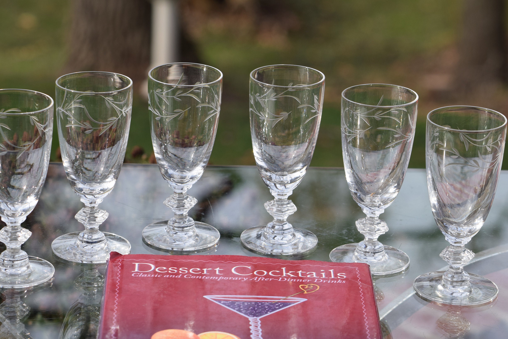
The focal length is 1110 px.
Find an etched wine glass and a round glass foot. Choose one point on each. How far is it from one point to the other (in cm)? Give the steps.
Etched wine glass: at (12, 179), depth ≈ 80.8 cm
Round glass foot: at (10, 281), depth ≈ 82.0 cm
Difference across the image ≈ 7.6 cm
Depth difference = 82.0 - 80.8 = 1.2 cm
Distance = √(difference across the image² + depth difference²) = √(7.6² + 1.2²) = 7.7 cm
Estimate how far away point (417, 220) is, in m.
0.944
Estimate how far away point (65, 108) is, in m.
0.837
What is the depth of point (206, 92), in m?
0.854
